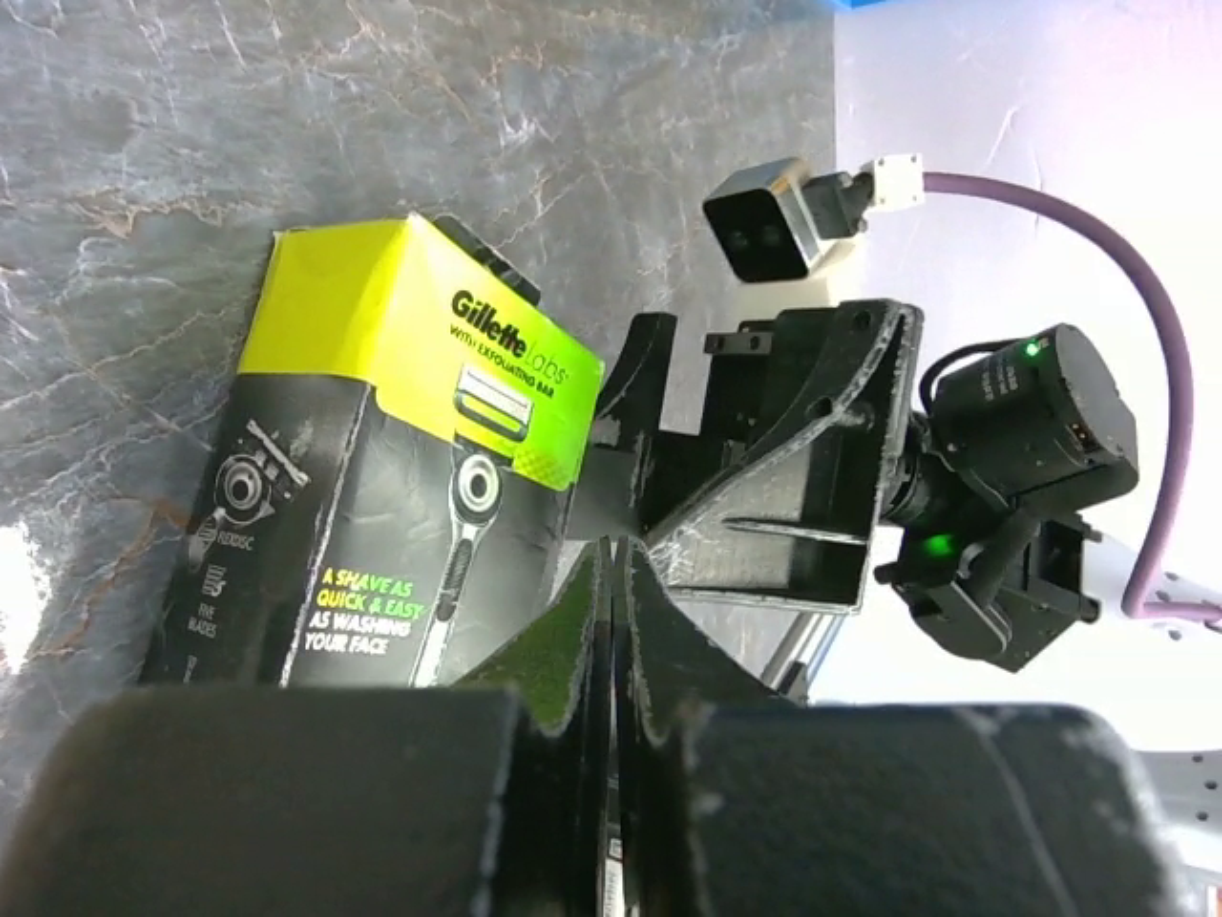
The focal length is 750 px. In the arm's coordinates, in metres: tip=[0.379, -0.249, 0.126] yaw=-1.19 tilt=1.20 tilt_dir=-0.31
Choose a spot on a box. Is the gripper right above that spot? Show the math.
Box: at (375, 533)
Spot straight below the gripper: (389, 527)
Gap right in the picture ≈ -0.004 m
Gap up in the picture ≈ 0.000 m
Picture right, in the arm's axes = (cos(yaw), sin(yaw)) = (cos(-1.19), sin(-1.19)) = (0.372, -0.928)
Picture up, in the arm's axes = (-sin(yaw), cos(yaw)) = (0.928, 0.372)
Move = gap right × picture right + gap up × picture up = -0.004 × (0.372, -0.928) + 0.000 × (0.928, 0.372) = (-0.001, 0.004) m
Target = tip + move = (0.379, -0.249) + (-0.001, 0.004) = (0.378, -0.245) m
Length of the move = √((-0.001)² + 0.004²) = 0.004 m
Lined up (within 0.02 m)? 0.004 < 0.02, so yes
